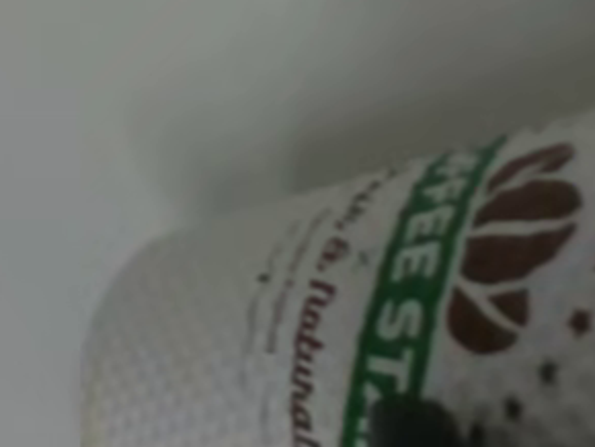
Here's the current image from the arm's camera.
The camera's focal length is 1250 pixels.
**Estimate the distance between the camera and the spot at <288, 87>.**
8.5 inches.

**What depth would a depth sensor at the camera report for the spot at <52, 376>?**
11.0 inches.

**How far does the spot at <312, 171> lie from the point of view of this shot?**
8.7 inches.

